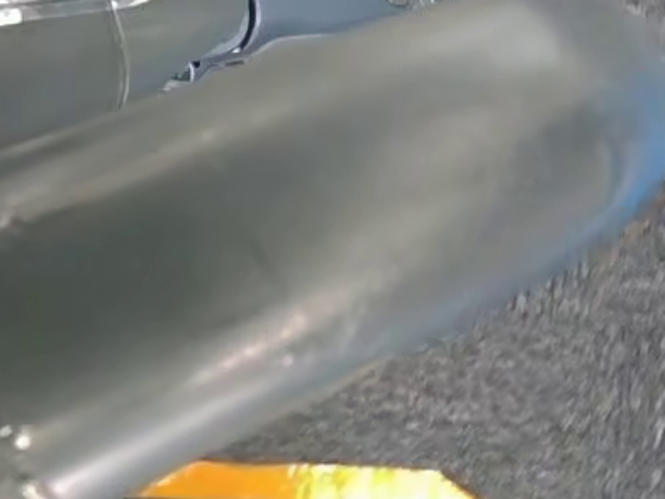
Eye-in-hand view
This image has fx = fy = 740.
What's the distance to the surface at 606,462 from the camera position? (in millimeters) 581 millimeters
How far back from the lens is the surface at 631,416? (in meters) 0.577 meters
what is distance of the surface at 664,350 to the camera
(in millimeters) 572 millimeters
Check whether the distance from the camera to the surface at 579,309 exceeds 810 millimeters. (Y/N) N
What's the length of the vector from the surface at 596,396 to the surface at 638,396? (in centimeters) 3.4 centimeters
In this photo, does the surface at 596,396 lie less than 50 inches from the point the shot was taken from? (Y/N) Y
